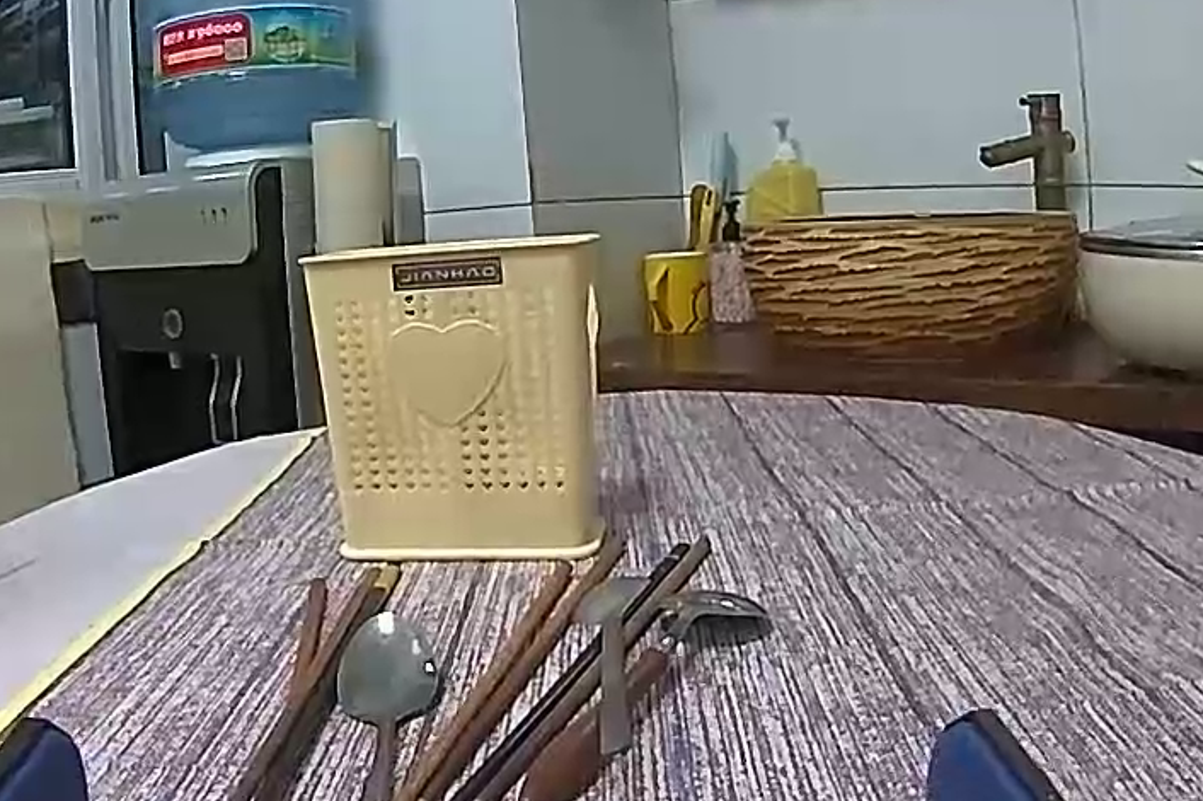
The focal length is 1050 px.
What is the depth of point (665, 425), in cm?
78.9
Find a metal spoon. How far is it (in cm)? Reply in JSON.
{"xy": [392, 674], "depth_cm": 35.9}
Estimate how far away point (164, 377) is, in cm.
121.0
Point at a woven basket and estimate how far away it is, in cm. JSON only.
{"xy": [846, 280], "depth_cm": 96.3}
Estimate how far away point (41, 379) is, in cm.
119.4
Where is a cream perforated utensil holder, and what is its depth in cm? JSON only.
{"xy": [459, 358], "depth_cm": 49.3}
